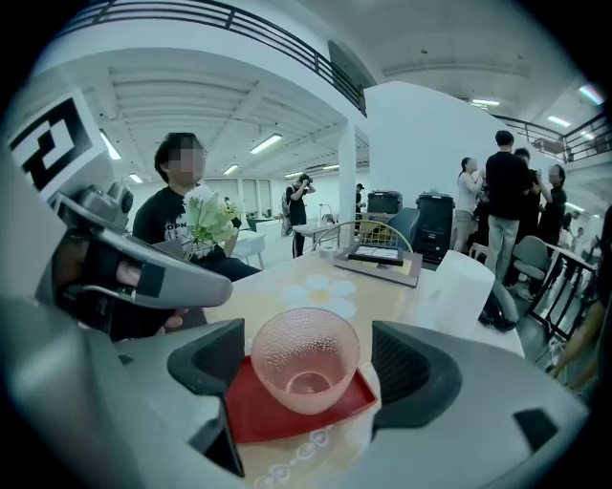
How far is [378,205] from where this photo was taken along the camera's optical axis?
7.002 ft

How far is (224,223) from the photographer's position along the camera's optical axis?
0.893 ft

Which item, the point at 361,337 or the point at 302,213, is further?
the point at 302,213

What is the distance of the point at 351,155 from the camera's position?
216.4 cm

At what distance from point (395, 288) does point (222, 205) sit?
0.404 m

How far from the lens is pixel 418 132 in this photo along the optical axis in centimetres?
175.3

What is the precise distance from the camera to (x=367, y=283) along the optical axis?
1.087 feet

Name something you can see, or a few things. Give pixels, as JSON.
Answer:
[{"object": "cup", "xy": [304, 368]}]

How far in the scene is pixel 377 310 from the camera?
0.241 meters

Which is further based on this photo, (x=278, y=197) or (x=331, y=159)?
(x=278, y=197)

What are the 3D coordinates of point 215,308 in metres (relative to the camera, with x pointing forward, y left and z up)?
(0.265, 0.191, -0.126)

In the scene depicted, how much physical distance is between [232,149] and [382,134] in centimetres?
342.4

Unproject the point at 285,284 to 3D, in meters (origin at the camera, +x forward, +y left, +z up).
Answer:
(0.356, 0.051, -0.090)

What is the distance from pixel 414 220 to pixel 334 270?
1.037 meters

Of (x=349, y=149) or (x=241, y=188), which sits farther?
(x=241, y=188)

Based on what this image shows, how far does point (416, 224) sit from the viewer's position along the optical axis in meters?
1.004

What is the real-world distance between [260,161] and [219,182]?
67.13 inches

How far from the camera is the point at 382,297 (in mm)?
274
